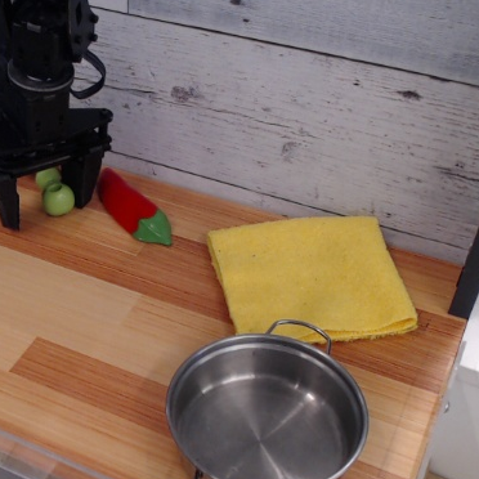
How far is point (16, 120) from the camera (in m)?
0.498
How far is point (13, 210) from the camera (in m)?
0.523
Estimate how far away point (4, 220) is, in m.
0.526
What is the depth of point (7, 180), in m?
0.500
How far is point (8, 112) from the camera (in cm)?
50.5
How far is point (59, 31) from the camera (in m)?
0.438
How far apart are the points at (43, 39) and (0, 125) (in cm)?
7.9
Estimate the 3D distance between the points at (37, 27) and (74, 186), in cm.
13.9
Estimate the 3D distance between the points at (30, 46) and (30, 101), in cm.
3.3
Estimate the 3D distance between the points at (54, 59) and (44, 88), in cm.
1.8
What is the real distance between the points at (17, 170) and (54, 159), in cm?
2.7
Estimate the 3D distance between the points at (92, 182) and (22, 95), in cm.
9.0
